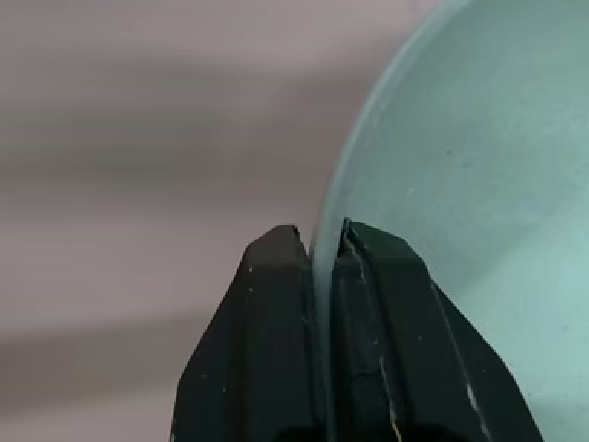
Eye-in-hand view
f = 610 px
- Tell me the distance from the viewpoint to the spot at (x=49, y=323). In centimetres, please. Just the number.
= 13.2
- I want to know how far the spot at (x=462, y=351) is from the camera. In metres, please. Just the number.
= 0.069
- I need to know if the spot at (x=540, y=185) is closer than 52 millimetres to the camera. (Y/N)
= N.
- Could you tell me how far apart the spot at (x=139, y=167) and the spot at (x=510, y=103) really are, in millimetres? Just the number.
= 88
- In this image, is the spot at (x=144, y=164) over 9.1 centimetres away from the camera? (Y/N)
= Y.
